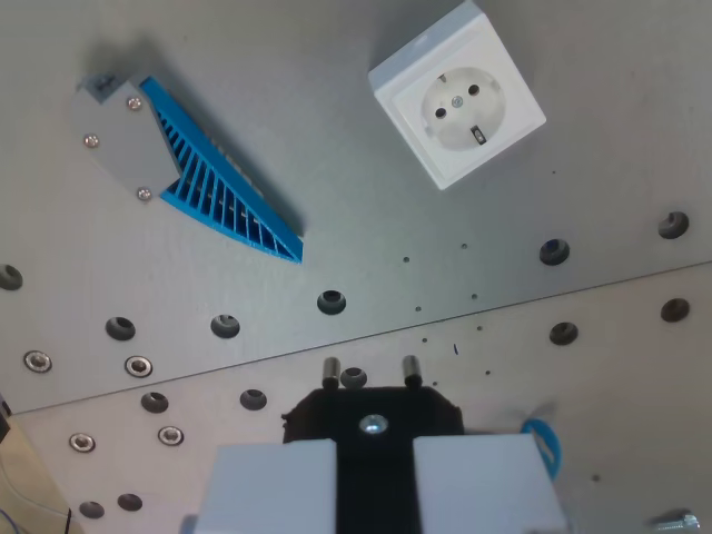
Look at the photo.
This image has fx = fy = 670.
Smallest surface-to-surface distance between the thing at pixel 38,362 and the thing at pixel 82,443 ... 53 millimeters
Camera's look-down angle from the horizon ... 63°
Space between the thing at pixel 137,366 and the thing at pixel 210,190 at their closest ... 123 millimeters
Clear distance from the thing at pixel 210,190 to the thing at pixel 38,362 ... 156 millimeters
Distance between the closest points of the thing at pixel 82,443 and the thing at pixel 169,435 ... 45 millimeters
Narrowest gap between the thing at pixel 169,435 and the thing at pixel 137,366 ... 43 millimeters
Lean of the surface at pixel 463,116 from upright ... 85°
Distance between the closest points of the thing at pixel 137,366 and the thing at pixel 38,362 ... 46 millimeters
